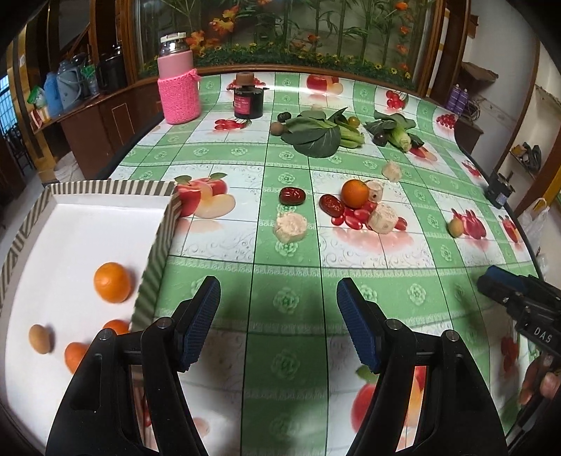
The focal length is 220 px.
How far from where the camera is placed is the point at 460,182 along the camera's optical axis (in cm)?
31.2

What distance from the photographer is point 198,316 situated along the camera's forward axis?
83 mm

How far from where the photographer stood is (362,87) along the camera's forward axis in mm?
424

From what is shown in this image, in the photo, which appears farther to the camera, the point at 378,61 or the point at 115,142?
the point at 115,142

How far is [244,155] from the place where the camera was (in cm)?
28.6

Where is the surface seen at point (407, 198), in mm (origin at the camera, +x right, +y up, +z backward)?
(176, 42, -254)

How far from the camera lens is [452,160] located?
1.217 ft

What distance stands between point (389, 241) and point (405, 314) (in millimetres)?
80

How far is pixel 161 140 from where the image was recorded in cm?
31.7

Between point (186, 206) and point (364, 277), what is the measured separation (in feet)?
0.637

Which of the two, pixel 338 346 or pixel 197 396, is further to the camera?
pixel 338 346

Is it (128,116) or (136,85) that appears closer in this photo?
(136,85)

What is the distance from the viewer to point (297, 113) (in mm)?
403

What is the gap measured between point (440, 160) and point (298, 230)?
1.313 ft

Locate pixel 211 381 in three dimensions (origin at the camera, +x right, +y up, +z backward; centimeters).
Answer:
(-4.6, -10.5, -11.8)

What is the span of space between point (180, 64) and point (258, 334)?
1.371 ft

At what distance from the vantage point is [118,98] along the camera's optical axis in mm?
827
